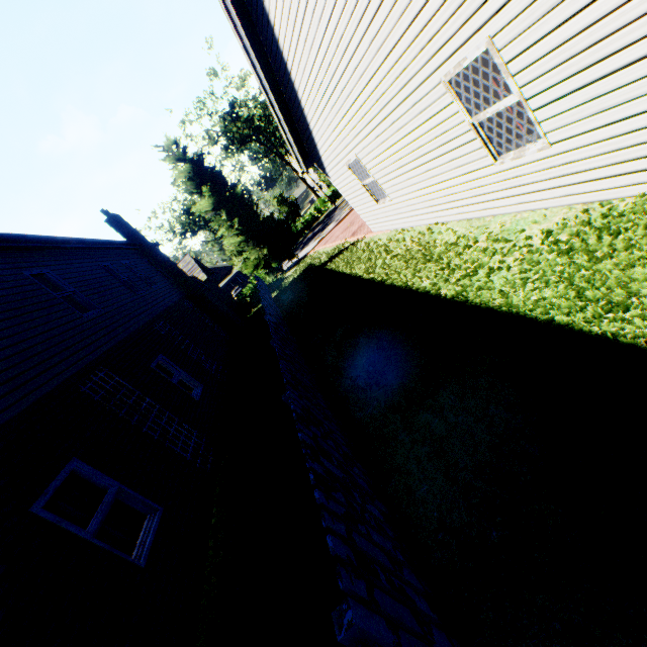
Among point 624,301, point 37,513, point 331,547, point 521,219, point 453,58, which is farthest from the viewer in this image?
point 521,219

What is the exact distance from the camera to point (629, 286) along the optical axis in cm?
316

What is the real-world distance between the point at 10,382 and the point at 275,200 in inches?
1672

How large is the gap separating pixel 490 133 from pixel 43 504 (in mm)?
8510

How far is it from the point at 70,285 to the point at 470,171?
393 inches

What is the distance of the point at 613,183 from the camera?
4055mm

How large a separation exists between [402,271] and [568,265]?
11.3 feet

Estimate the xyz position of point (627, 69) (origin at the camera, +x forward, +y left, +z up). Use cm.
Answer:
(311, -292, 244)

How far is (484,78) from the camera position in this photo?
4609 millimetres

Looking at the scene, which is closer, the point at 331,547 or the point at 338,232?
the point at 331,547

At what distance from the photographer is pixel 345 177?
10.3m

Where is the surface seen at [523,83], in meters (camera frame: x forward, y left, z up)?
(3.94, -2.43, 2.92)

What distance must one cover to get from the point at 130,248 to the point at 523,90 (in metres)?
16.6

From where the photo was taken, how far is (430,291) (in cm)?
572

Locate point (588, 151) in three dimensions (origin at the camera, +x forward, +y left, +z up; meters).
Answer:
(3.97, -3.26, 2.12)

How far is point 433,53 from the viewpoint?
4.53m

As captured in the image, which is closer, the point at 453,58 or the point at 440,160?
the point at 453,58

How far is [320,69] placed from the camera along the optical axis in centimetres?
680

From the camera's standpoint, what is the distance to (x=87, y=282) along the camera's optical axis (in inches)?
378

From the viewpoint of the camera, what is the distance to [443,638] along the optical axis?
6.89 feet

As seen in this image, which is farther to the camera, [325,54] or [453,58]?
[325,54]

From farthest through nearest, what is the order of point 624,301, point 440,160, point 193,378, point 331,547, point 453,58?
1. point 193,378
2. point 440,160
3. point 453,58
4. point 624,301
5. point 331,547

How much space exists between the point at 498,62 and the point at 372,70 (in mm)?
2501
